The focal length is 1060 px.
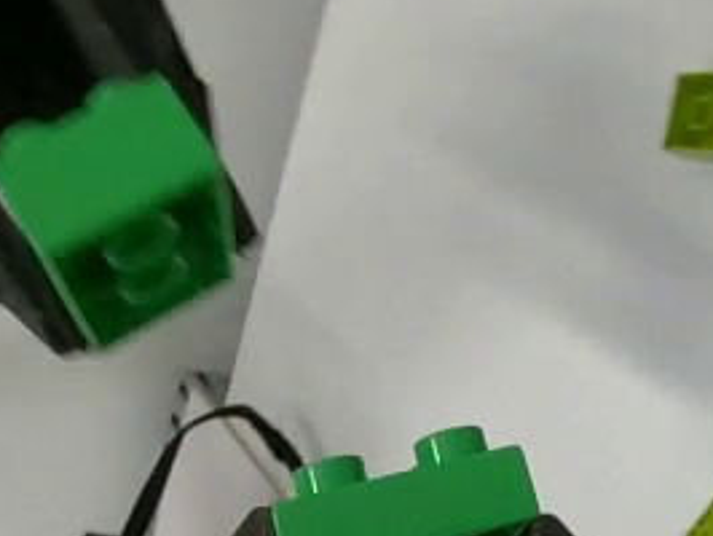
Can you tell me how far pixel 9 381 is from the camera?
89.1 cm

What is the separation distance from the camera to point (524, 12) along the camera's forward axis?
566 mm

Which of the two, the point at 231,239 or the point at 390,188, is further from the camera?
the point at 390,188

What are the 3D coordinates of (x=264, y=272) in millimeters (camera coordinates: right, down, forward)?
(-70, 4, 824)

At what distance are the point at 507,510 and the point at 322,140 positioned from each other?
0.650 meters

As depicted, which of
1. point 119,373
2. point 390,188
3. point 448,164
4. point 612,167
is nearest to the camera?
point 612,167

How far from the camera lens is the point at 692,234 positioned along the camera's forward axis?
0.428m

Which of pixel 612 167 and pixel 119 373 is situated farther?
pixel 119 373

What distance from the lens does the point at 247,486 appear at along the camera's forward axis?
0.774 meters

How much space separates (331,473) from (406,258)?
0.504 m

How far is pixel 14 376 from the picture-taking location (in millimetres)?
891

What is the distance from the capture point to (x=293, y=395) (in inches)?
29.12

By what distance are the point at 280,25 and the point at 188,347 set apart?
28.6cm

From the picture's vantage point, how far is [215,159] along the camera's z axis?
6.80 inches

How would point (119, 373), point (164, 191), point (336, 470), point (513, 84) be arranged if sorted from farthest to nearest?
point (119, 373) > point (513, 84) > point (164, 191) > point (336, 470)

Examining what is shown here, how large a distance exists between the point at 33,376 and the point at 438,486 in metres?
0.824

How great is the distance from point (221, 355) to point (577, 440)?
539 mm

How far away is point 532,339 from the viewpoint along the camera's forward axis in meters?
0.511

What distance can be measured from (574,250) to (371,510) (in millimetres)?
385

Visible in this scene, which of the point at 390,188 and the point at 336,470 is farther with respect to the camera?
the point at 390,188

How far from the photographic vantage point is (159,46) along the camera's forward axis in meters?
0.218

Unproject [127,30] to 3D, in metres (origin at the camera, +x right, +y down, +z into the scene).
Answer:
(-0.045, -0.046, 0.218)

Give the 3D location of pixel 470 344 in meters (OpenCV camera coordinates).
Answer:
(0.061, 0.041, 0.559)
